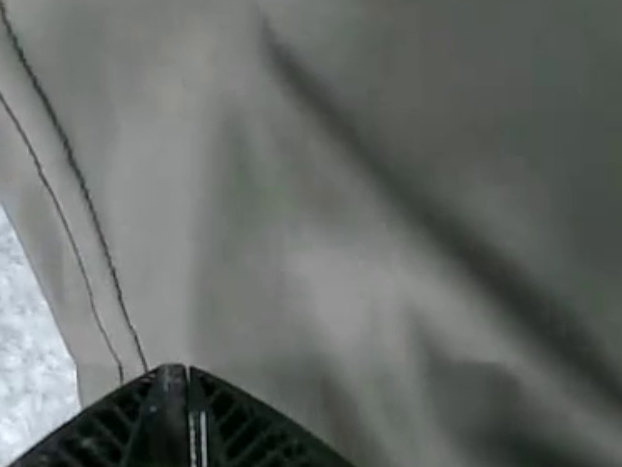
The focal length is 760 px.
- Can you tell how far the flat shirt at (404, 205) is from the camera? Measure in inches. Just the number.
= 6.1
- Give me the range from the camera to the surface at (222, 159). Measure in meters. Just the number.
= 0.146
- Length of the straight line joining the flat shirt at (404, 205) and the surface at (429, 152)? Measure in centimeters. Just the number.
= 1.1
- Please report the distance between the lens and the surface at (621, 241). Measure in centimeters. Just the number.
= 16.2
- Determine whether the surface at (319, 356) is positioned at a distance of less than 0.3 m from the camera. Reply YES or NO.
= YES
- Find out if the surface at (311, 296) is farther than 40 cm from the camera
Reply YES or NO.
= NO
